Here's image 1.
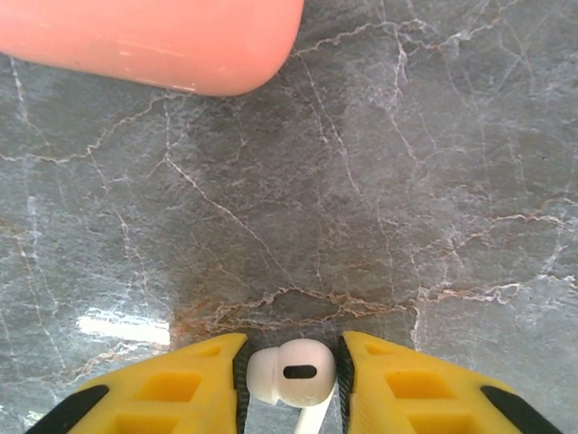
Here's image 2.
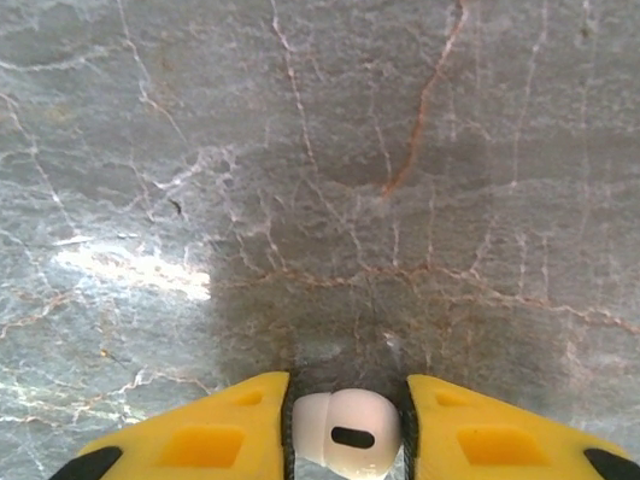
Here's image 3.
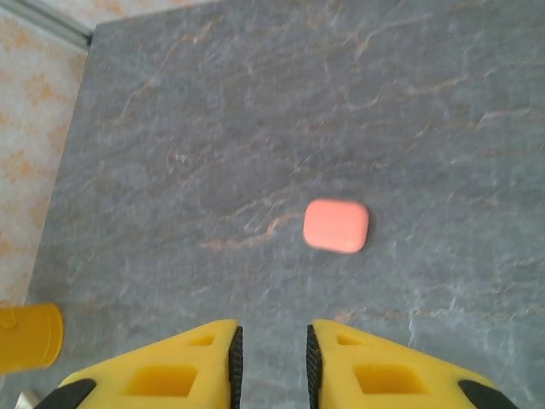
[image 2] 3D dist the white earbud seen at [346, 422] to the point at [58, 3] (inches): 3
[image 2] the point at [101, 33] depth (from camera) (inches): 3
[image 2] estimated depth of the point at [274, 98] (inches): 3
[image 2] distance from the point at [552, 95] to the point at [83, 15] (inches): 3
